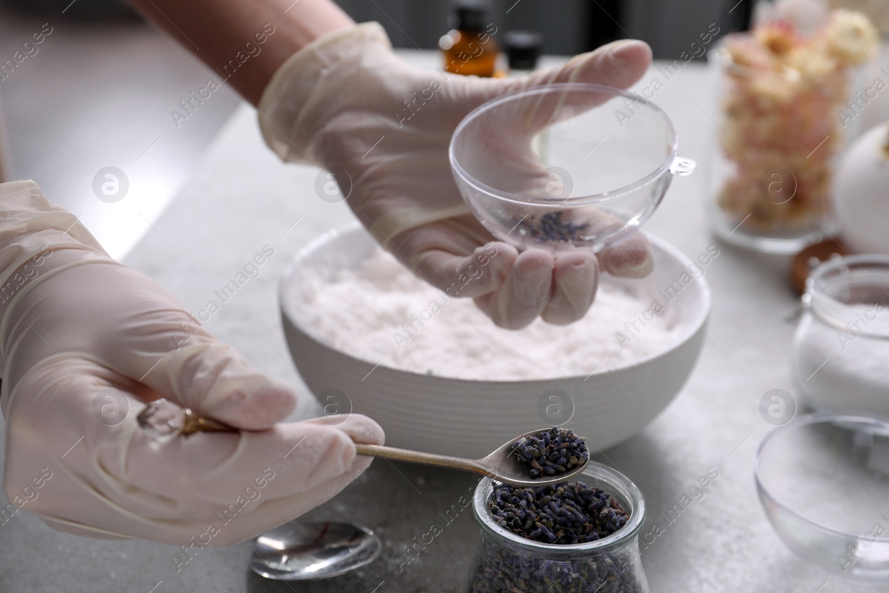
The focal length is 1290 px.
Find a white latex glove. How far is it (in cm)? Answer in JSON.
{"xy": [416, 170], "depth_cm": 53.0}
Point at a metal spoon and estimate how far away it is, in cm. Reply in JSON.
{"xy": [484, 467], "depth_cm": 41.6}
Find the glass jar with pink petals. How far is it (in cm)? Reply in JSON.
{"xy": [785, 129], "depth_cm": 62.4}
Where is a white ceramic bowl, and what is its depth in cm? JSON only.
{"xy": [493, 402], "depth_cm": 45.7}
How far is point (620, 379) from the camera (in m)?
0.461
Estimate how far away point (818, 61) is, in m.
0.613
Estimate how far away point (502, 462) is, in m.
0.419
